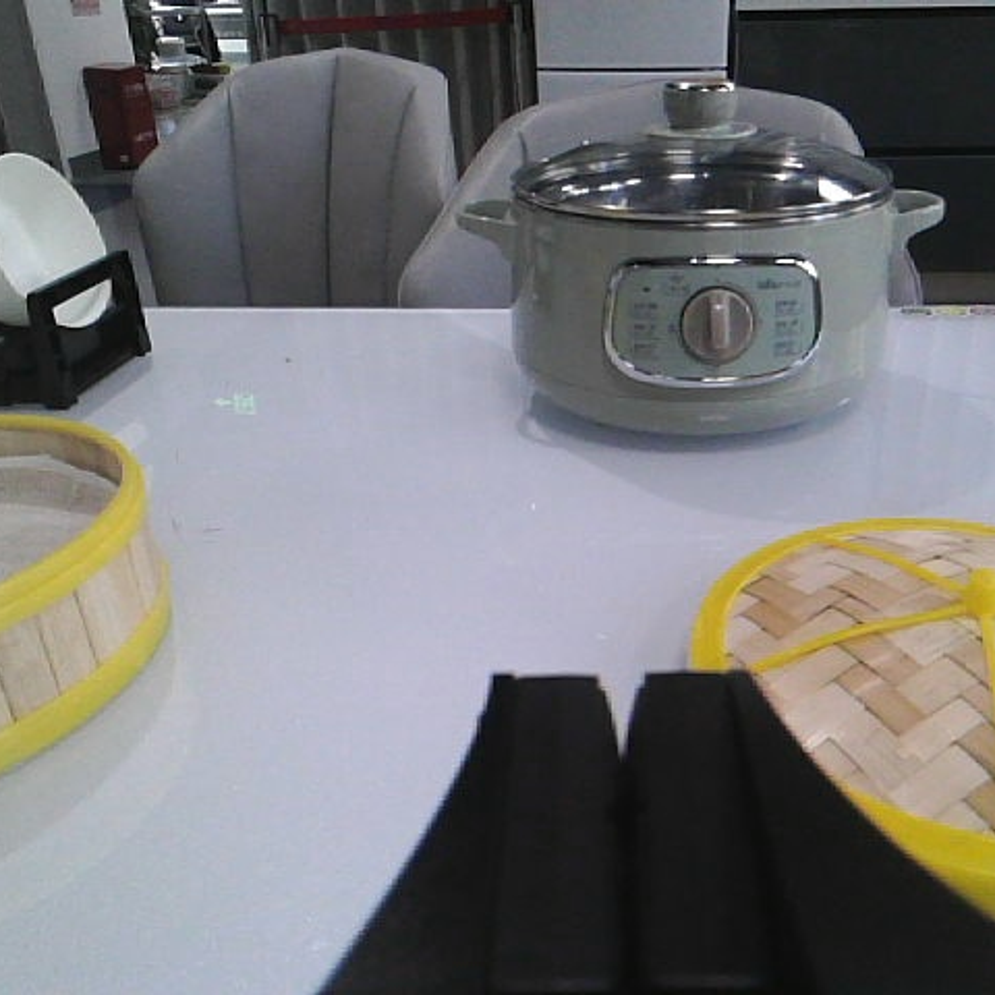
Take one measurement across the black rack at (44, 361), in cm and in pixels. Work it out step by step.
Actual size: about 7.6 cm
Edges: (34, 290), (60, 406)
Size in pixels = sqrt((60 - 34)^2 + (406 - 290)^2) = 119 px
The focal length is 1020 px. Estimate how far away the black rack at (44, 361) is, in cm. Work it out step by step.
Distance from the camera = focal length * actual size / size in pixels = 1020 * 7.6 / 119 = 65.1 cm
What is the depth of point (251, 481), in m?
0.58
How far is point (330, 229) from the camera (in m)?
1.49
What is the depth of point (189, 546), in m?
0.52
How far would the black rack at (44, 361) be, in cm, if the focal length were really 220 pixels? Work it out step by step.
Distance from the camera = focal length * actual size / size in pixels = 220 * 7.6 / 119 = 14.1 cm
